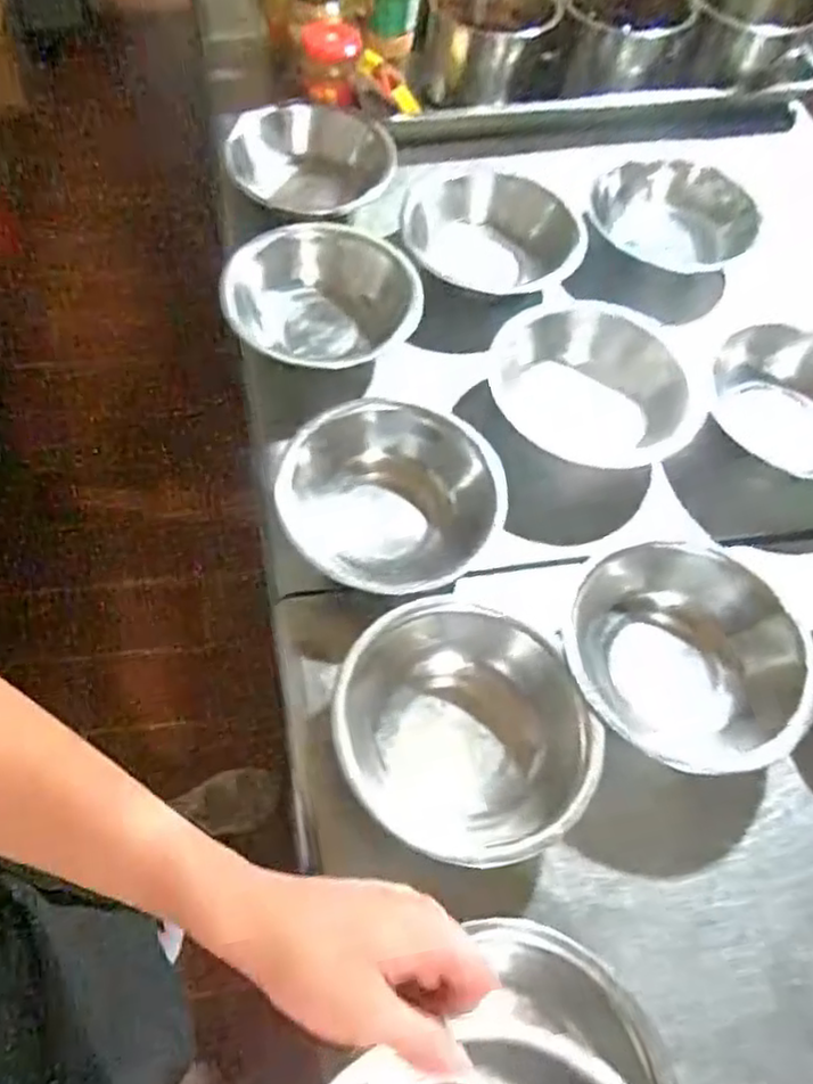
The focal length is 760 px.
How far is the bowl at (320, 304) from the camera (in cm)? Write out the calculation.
Endpoints: (219, 295), (423, 295)
True size ≈ 21.2 cm
Size in pixels = 423 - 219 = 204 px
Depth = focal length × true size / size in pixels = 760 × 21.2 / 204 = 79.0 cm
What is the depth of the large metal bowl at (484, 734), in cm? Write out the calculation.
Endpoints: (331, 734), (605, 734)
True size ≈ 21.2 cm
Size in pixels = 605 - 331 = 274 px
Depth = focal length × true size / size in pixels = 760 × 21.2 / 274 = 58.8 cm
